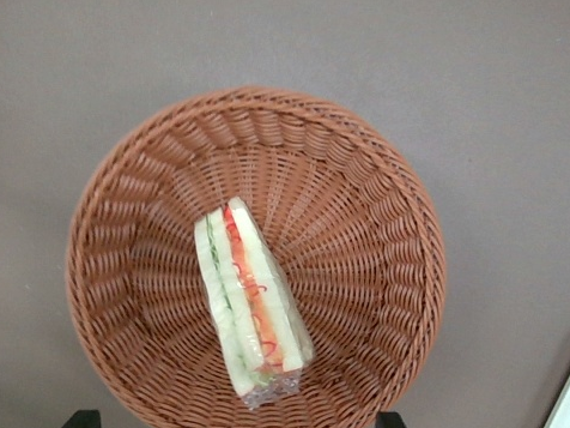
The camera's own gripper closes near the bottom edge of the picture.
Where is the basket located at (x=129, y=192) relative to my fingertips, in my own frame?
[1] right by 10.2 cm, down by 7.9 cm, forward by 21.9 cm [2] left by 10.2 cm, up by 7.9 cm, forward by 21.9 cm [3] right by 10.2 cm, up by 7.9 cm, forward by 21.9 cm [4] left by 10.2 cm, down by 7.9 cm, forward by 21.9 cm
2
